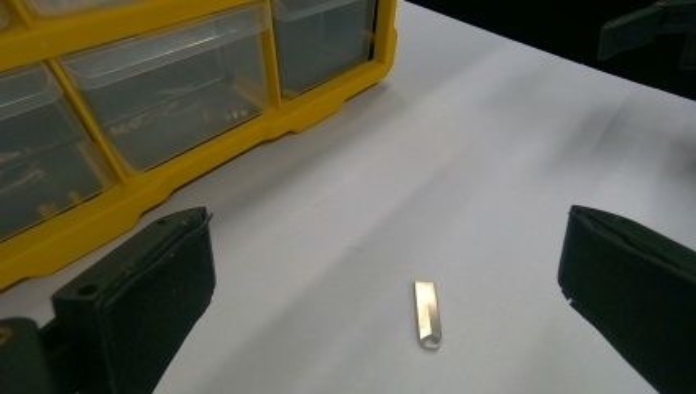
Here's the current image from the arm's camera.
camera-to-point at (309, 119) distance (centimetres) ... 30.0
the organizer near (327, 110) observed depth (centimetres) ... 31.2
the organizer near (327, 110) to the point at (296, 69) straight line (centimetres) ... 4.7
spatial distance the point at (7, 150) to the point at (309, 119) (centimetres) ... 19.0
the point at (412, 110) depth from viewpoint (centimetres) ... 33.3
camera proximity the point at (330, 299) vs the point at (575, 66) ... point at (330, 299)
